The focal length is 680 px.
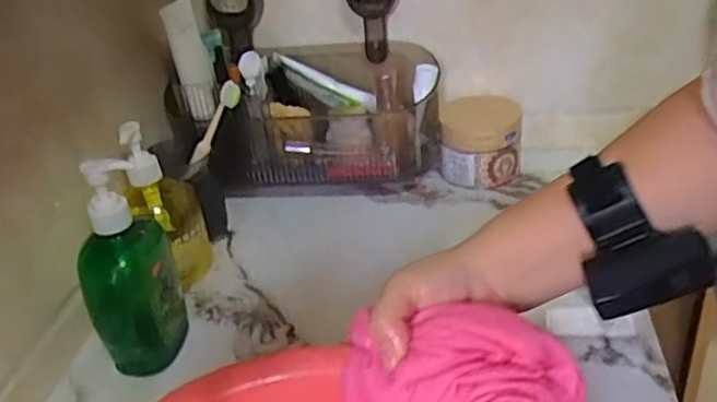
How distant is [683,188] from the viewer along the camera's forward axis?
402 mm

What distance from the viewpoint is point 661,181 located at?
0.404 meters

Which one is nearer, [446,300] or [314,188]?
[446,300]

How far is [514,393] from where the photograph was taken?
0.390m

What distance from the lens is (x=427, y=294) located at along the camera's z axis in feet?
1.392

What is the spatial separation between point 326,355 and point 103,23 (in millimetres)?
593

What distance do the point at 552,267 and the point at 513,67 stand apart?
437 mm

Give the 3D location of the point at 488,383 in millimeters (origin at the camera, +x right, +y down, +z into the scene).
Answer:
(76, 107, 395)

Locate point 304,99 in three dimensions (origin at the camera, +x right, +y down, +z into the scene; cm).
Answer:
(-6.6, -12.3, 82.8)

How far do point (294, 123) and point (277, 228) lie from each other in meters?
0.121

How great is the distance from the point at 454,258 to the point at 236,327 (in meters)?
0.270

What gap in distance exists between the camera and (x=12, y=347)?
0.549m

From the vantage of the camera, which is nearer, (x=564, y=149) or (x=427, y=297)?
(x=427, y=297)

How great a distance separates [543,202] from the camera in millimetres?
439

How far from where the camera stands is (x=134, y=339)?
573mm

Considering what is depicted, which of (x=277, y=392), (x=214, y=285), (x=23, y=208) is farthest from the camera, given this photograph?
(x=214, y=285)

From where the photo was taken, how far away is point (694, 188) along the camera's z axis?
401 millimetres

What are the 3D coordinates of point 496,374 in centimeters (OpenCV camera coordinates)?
(8.1, 10.2, 39.9)

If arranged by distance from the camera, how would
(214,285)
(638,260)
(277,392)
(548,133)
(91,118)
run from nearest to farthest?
1. (638,260)
2. (277,392)
3. (214,285)
4. (91,118)
5. (548,133)

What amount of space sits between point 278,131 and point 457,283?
1.374 feet

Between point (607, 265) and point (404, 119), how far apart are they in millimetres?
378

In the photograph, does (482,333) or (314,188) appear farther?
(314,188)

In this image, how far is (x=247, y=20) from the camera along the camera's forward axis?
0.831 meters
